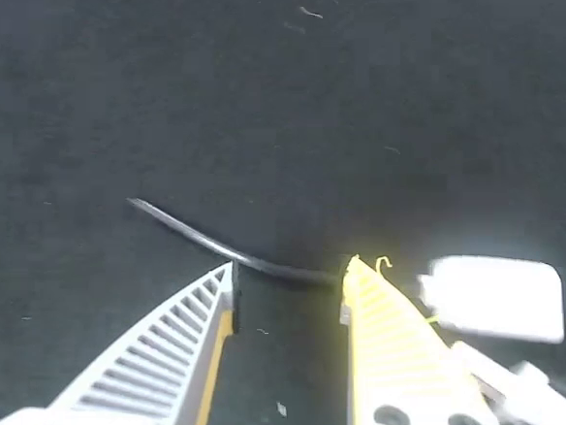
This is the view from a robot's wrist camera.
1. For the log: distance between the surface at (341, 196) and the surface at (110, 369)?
about 14.1 cm
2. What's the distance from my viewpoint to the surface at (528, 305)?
about 18.4 cm
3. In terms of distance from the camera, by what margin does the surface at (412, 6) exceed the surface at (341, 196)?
about 4.0 cm
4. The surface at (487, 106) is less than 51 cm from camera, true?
yes
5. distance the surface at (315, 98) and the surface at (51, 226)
about 13.3 cm
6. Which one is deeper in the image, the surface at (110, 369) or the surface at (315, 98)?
the surface at (315, 98)
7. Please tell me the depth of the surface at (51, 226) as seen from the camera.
about 18.2 cm
